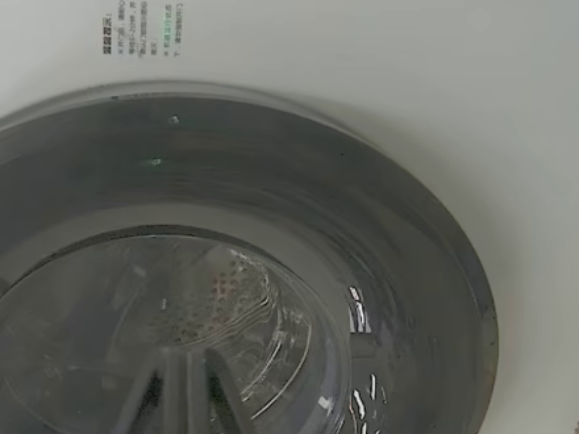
3D distance between the spot at pixel <25, 87> and the door located at <155, 314>: 7.9 in
more distant of the washer located at <379, 53> / the door located at <155, 314>: the door
the washer located at <379, 53> to the spot at pixel <346, 333> dist: 7.5 in
camera-nearest of the spot at pixel <45, 416> and the spot at pixel <25, 87>: the spot at pixel <25, 87>
the spot at pixel <167, 107> vs the spot at pixel <346, 333> farther: the spot at pixel <346, 333>
point-to-point distance the spot at pixel <167, 107>–the spot at pixel <91, 314>: 7.9 in
the spot at pixel <555, 233> camera range: 19.2 in
